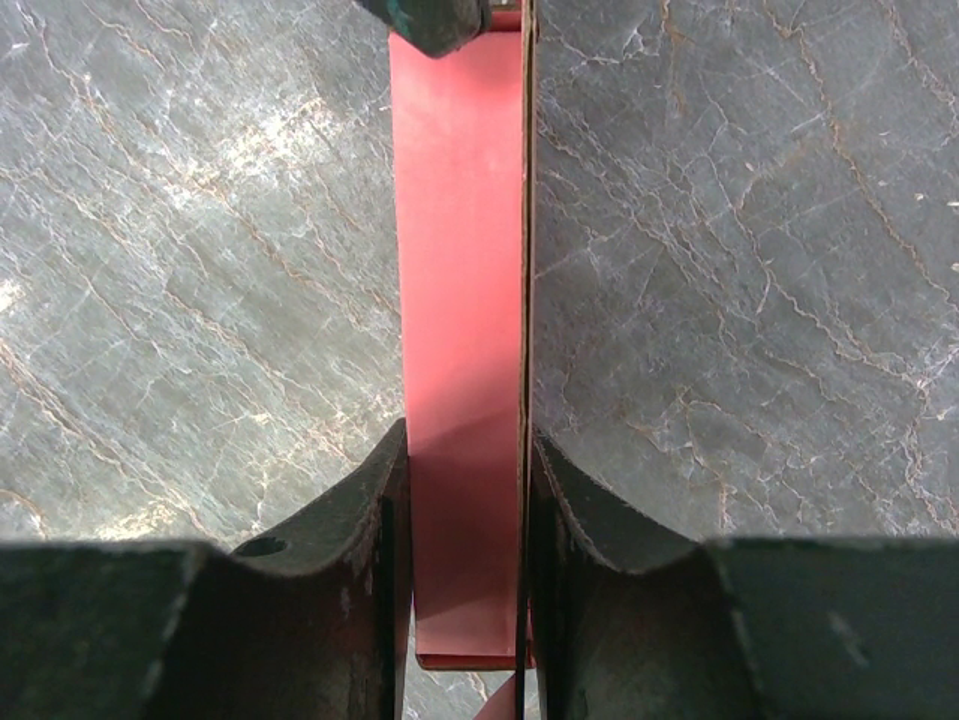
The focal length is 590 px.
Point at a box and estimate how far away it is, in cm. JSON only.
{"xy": [463, 270], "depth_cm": 10.5}
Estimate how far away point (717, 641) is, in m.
0.035
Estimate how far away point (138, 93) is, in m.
0.171
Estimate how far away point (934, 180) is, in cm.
17.6
